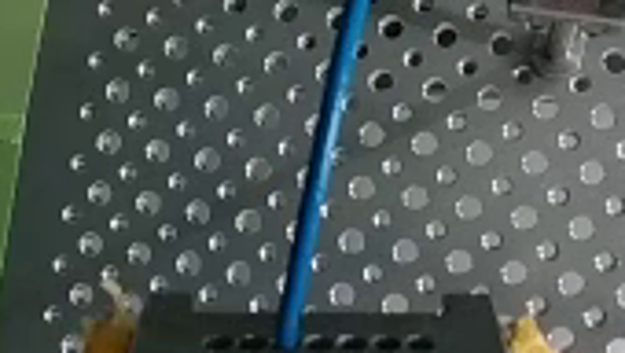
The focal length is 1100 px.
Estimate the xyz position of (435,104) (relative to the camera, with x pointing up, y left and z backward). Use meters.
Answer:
(0.026, -0.045, -0.403)

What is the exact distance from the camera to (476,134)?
40.0 cm

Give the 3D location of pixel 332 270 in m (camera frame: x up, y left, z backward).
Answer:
(-0.035, -0.007, -0.408)

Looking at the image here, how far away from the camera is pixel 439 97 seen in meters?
0.407

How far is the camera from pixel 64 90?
0.429 meters

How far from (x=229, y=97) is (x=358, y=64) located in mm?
50

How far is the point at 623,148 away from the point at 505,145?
0.134 ft

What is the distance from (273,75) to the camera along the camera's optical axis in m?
0.415

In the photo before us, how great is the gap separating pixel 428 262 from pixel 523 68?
7.8 centimetres

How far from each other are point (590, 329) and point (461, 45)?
11.1cm

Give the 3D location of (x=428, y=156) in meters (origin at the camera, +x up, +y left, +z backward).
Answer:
(0.007, -0.042, -0.403)

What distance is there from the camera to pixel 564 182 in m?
0.394

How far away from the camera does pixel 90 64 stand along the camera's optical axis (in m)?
0.427

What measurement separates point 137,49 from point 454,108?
0.123 metres

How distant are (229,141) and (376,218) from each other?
0.063 m

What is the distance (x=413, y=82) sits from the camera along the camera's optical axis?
0.405 meters

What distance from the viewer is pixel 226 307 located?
0.416 metres

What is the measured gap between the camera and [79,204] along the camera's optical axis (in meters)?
0.427
